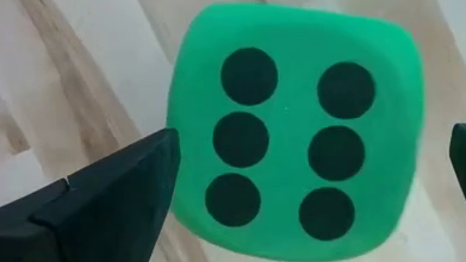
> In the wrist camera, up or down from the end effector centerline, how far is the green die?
0.9 cm up.
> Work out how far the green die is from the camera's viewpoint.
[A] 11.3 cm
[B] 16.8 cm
[A]
